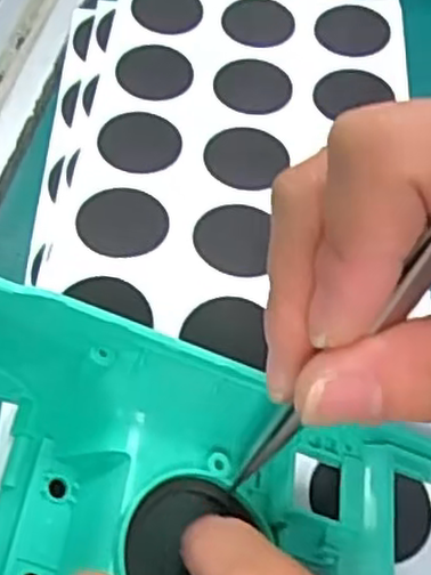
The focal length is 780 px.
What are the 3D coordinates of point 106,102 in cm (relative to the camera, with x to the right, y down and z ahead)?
(-4.0, -6.8, 28.0)

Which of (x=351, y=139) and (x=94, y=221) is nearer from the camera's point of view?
(x=351, y=139)

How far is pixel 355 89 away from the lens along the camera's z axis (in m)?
0.297

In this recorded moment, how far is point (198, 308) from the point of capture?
23.3 centimetres

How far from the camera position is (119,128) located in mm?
270

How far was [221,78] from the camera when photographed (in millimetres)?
293

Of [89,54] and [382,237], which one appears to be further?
[89,54]

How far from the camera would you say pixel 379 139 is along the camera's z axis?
12.8 cm

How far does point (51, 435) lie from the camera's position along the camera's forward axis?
0.657 ft

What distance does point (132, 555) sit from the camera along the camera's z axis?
182 millimetres

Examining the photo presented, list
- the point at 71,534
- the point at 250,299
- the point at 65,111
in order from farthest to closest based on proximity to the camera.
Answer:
the point at 65,111 > the point at 250,299 > the point at 71,534

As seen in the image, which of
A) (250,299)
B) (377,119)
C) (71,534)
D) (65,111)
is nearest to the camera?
(377,119)

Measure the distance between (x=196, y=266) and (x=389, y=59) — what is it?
12.6 cm

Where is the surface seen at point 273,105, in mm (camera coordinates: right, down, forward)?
(21, -67, 286)

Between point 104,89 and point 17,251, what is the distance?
0.077m

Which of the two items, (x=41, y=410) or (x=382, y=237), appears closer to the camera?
(x=382, y=237)

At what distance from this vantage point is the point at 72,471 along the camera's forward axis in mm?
197

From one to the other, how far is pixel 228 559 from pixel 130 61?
19.6cm

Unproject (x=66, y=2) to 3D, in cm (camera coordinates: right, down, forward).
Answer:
(-6.3, -12.0, 31.5)

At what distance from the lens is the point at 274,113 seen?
11.20 inches

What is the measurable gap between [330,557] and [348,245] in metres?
0.084

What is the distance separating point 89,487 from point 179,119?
0.452 feet

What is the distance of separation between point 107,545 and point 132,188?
11.9 cm
